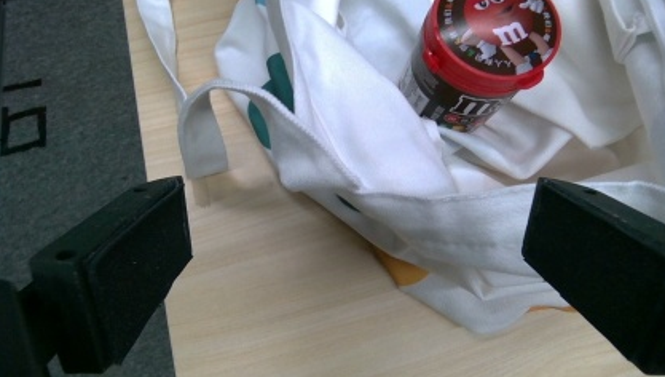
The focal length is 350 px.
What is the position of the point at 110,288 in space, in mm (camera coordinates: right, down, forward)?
(-40, 18, 62)

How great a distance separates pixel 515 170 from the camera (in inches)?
8.01

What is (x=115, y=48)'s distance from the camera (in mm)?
1002

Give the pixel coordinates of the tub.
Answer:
[480,56]

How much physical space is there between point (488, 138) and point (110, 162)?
3.147 ft

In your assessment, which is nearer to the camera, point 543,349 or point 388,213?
point 388,213

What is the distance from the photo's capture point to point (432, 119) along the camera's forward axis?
0.208m

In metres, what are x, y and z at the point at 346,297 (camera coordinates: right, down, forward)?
(0.009, 0.066, 0.208)

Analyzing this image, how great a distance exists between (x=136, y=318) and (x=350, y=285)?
0.153 meters

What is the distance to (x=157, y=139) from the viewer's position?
0.767 feet

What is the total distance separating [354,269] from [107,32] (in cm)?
117.2

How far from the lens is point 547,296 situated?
0.598ft

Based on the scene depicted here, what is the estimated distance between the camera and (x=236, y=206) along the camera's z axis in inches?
8.74

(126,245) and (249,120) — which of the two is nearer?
(126,245)

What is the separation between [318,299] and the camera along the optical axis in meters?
0.207

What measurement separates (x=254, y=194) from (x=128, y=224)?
157 mm

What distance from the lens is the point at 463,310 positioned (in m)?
0.191

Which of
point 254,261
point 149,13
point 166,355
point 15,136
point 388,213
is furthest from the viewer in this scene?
point 15,136
